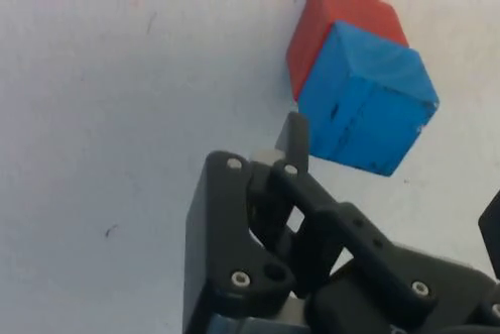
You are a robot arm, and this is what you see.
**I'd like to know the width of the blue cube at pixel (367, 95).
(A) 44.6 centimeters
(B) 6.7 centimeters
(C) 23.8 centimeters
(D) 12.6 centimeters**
B

